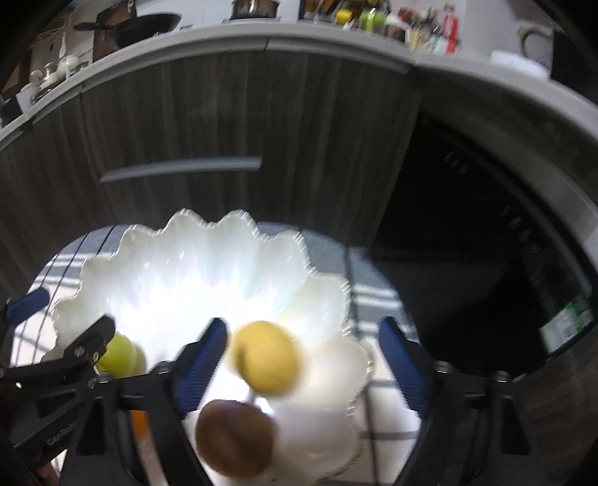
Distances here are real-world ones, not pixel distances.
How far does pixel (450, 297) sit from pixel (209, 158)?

About 712 mm apart.

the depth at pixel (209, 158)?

It's roughly 580 mm from the lens.

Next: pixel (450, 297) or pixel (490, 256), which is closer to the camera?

It's pixel (490, 256).

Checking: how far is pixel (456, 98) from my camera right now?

About 316 mm from the camera.

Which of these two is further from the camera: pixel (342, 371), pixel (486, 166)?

Pixel (486, 166), by depth.

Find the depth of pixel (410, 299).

It's about 583 mm away.

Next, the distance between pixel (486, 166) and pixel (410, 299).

Approximately 408 mm.

